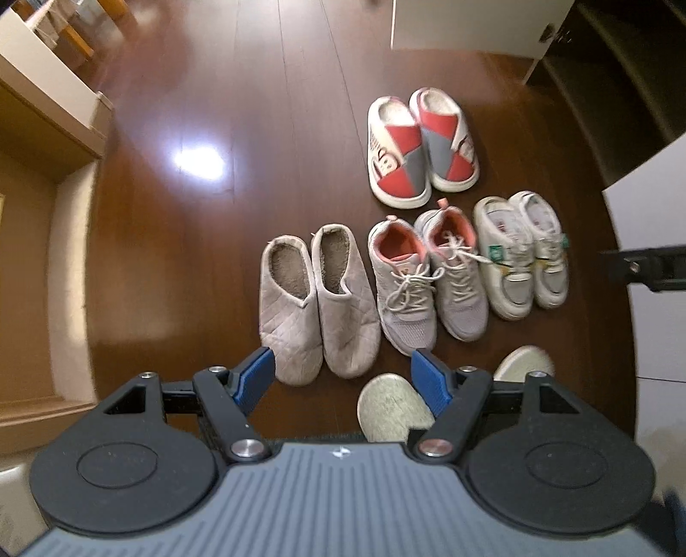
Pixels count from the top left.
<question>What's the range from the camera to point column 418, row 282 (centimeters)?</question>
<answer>approx. 48.7 centimeters</answer>
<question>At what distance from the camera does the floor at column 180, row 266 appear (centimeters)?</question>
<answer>approx. 61.4 centimeters</answer>
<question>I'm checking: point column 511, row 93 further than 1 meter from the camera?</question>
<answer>no</answer>
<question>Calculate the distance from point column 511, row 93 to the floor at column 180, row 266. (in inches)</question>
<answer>approx. 36.4 inches</answer>
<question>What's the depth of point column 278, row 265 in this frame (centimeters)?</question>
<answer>approx. 57.2 centimeters</answer>
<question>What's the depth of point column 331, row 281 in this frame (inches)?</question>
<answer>approx. 22.2 inches</answer>
